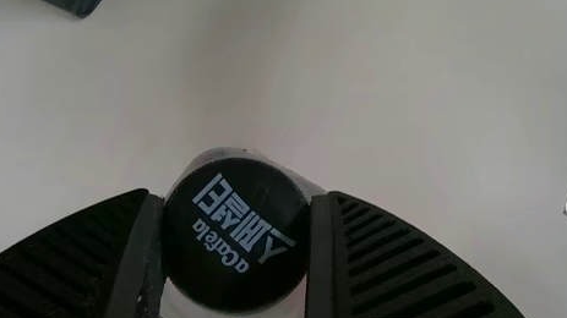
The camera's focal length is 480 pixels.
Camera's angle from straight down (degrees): 19
